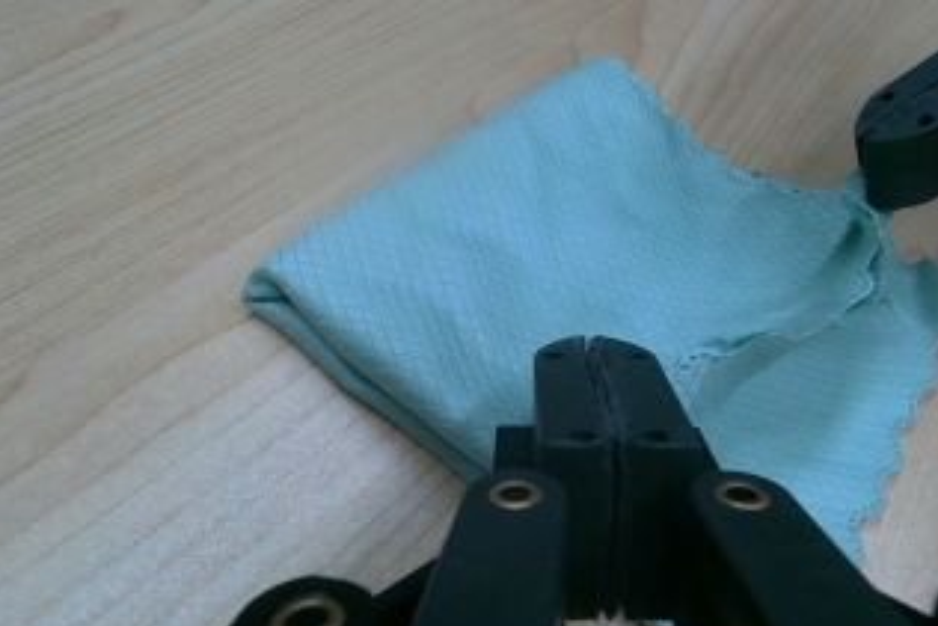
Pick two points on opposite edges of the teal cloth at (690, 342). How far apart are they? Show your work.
Real span ≈ 13.3 cm
Opposite edges: (382, 187), (899, 448)
Span in pixels = √((899 − 382)² + (448 − 187)²) = 579 px
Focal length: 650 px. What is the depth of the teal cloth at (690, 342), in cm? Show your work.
Distance from the camera = focal length × real span / span in pixels = 650 × 13.3 / 579 = 14.9 cm
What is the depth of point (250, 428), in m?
0.13
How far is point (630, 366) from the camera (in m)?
0.10
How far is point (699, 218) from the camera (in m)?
0.17
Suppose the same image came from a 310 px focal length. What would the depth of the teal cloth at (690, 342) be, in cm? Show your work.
Distance from the camera = focal length × real span / span in pixels = 310 × 13.3 / 579 = 7.1 cm
